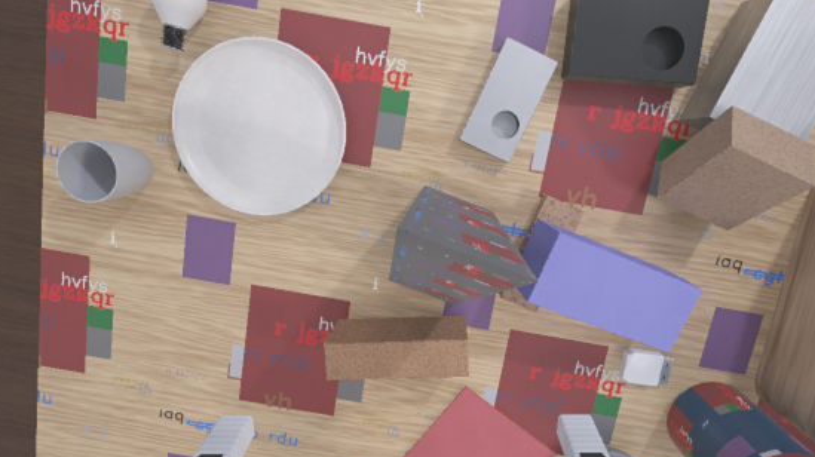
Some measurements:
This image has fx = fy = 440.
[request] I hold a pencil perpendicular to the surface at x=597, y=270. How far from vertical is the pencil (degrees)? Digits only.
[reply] 8
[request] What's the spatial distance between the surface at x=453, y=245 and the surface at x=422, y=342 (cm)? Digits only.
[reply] 17.6
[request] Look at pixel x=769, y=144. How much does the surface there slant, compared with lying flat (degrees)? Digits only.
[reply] 39
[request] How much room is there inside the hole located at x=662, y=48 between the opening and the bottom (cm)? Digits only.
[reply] 1.3
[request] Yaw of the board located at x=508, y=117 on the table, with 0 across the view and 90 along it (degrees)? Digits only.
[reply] 66
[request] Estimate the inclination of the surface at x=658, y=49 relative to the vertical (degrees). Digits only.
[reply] 90
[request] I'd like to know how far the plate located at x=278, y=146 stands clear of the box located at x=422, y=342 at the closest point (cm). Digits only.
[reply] 10.3
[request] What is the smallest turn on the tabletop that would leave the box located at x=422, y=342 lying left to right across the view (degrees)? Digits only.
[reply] 3
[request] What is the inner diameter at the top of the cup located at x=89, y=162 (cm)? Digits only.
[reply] 4.3
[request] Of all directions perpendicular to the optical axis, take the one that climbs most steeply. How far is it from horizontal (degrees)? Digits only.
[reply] 12
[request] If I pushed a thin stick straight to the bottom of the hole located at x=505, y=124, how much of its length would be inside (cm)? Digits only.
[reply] 1.4
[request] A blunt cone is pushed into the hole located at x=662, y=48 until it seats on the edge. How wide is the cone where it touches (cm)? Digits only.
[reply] 3.1
